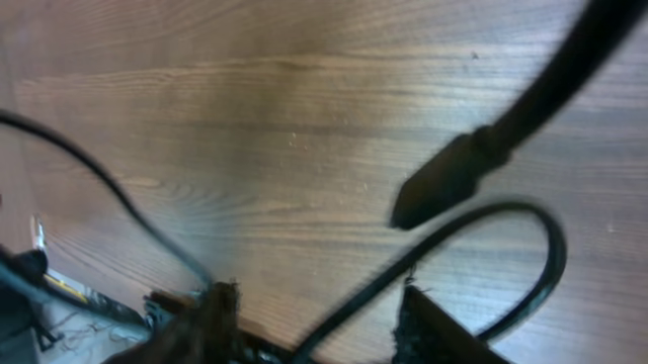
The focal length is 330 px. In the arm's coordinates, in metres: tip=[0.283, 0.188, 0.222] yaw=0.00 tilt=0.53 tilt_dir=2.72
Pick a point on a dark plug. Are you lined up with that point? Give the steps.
Dark plug: pixel (441, 185)
Spot straight below the gripper: (443, 171)
Offset right in the picture: about 0.000 m
Offset up in the picture: about -0.013 m
Picture right, in the arm's axes = (cos(yaw), sin(yaw)) = (cos(0.00), sin(0.00)) = (1.000, 0.000)
Picture up, in the arm's axes = (-sin(yaw), cos(yaw)) = (0.000, 1.000)
Move = offset right * picture right + offset up * picture up = 0.000 * (1.000, 0.000) + (-0.013) * (0.000, 1.000) = (0.000, -0.013) m
New position = tip + move = (0.283, 0.188) + (0.000, -0.013) = (0.283, 0.175) m
Distance to move = sqrt(0.000^2 + (-0.013)^2) = 0.013 m
Lined up (within 0.02 m)? 0.013 < 0.02, so yes
